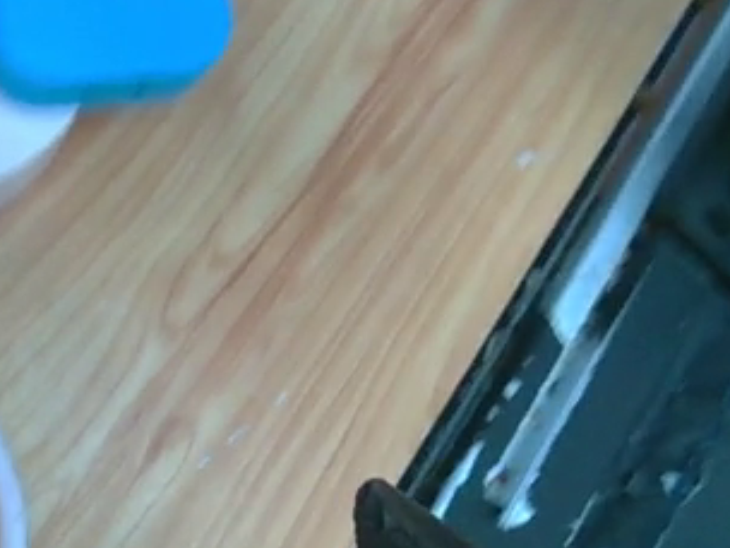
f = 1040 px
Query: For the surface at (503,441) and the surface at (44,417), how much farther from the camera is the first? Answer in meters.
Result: Depth difference is 0.063 m.
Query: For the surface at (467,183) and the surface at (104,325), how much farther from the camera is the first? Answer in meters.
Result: Depth difference is 0.065 m.
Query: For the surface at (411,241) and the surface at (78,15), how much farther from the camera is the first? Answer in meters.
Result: Depth difference is 0.082 m.
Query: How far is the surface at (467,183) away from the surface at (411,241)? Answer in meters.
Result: My estimate is 0.027 m.
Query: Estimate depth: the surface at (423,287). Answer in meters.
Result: 0.302 m.
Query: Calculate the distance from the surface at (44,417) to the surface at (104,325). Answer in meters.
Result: Looks like 0.028 m.
